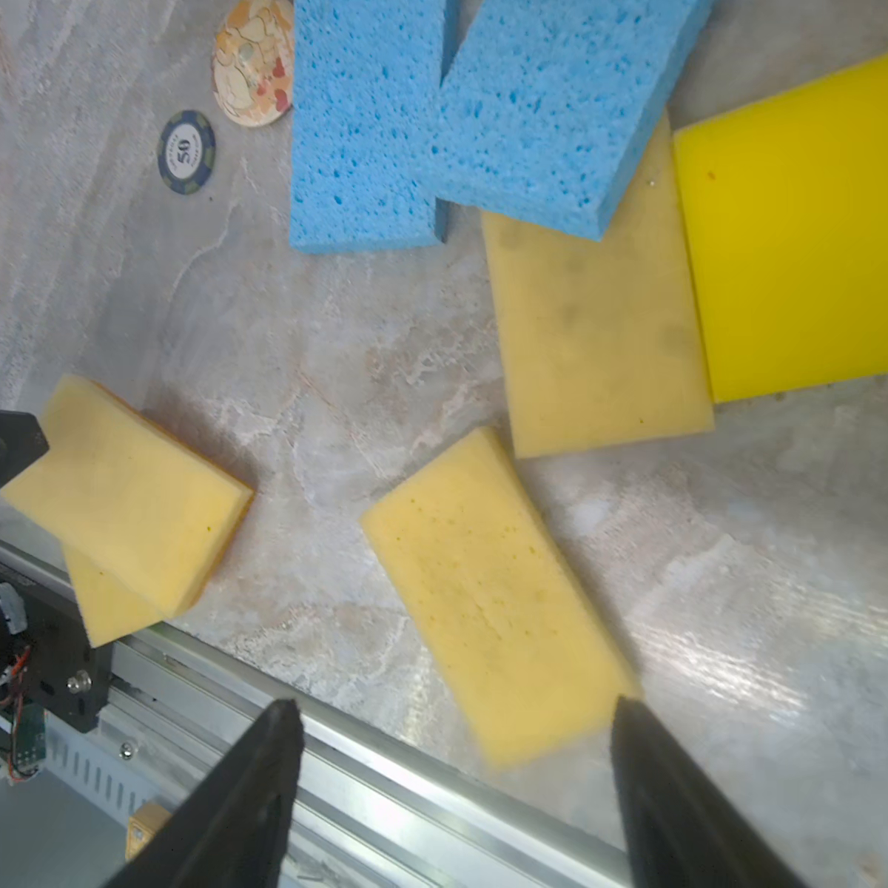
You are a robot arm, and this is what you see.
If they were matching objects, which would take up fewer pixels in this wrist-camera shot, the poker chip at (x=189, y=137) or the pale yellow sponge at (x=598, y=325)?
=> the poker chip
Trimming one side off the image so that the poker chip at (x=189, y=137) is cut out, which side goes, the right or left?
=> left
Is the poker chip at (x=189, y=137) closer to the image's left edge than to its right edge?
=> yes
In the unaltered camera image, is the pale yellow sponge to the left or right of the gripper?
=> right
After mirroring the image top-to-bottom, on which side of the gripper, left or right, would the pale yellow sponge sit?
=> right
